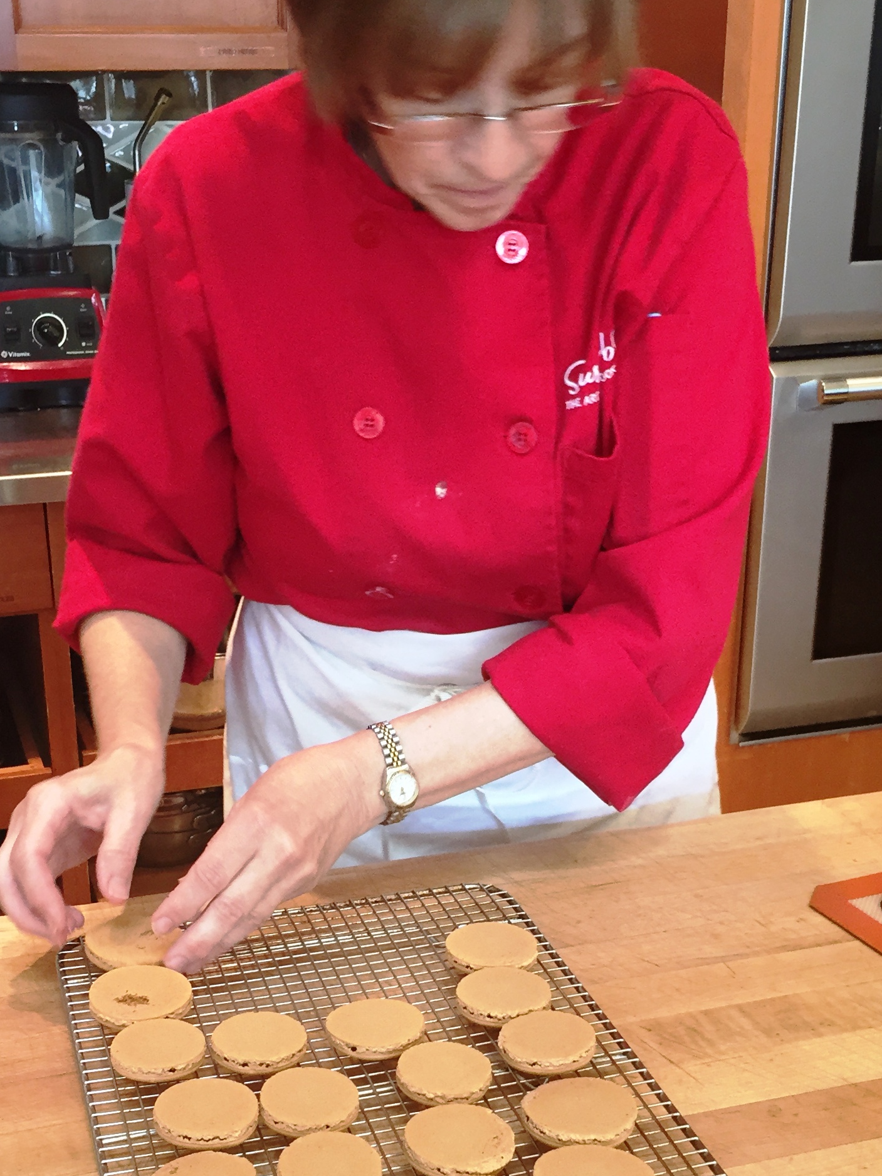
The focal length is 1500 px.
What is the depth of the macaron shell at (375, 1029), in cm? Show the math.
Edges: (325, 1028), (424, 1028)
True size ≈ 6.3 cm
Size in the image = 424 - 325 = 99 px
Distance from the camera = focal length · true size / size in the image = 1500 · 6.3 / 99 = 95.5 cm
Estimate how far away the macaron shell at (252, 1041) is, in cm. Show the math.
Edges: (209, 1043), (307, 1043)
True size ≈ 6.0 cm
Size in the image = 307 - 209 = 98 px
Distance from the camera = focal length · true size / size in the image = 1500 · 6.0 / 98 = 91.8 cm
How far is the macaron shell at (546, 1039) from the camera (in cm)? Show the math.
Edges: (497, 1043), (596, 1043)
True size ≈ 6.0 cm
Size in the image = 596 - 497 = 99 px
Distance from the camera = focal length · true size / size in the image = 1500 · 6.0 / 99 = 90.9 cm
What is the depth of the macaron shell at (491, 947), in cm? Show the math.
Edges: (445, 953), (538, 944)
True size ≈ 6.4 cm
Size in the image = √((538 - 445)² + (953 - 944)²) = 93 px
Distance from the camera = focal length · true size / size in the image = 1500 · 6.4 / 93 = 103.2 cm
